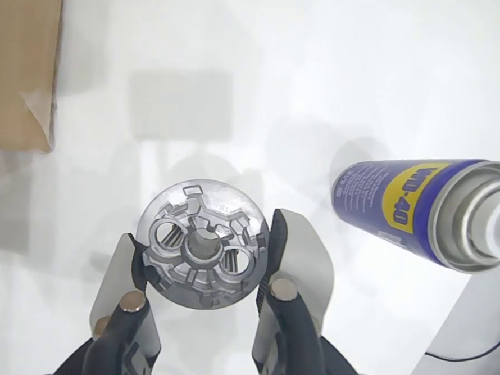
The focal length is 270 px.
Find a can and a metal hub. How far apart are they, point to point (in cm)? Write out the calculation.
Can: pixel (403, 209), depth: about 11.6 cm
Metal hub: pixel (200, 266), depth: about 11.6 cm
Difference in the image plane: about 9.2 cm
Depth difference = 11.6 - 11.6 = 0.0 cm
Distance = sqrt(difference in the image plane^2 + depth difference^2) = sqrt(9.2^2 + 0.0^2) = 9.2 cm
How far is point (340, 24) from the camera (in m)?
0.166
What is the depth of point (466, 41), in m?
0.164
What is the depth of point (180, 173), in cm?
19.6
